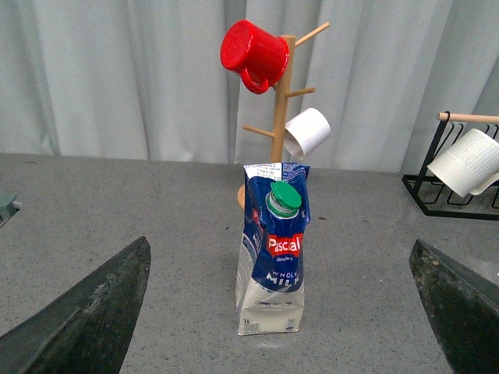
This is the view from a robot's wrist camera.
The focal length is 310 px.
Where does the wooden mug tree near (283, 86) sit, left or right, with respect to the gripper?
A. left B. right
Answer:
B. right
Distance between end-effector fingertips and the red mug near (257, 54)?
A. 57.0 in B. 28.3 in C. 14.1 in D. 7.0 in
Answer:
C. 14.1 in
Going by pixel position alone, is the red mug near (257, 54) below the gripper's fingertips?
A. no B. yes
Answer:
A. no
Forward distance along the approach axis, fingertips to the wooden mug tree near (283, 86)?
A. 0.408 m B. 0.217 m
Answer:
A. 0.408 m
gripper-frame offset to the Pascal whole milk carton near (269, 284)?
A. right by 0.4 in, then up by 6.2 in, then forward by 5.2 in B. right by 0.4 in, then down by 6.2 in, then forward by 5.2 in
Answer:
B. right by 0.4 in, then down by 6.2 in, then forward by 5.2 in
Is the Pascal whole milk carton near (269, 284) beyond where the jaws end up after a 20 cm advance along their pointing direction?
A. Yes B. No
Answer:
B. No
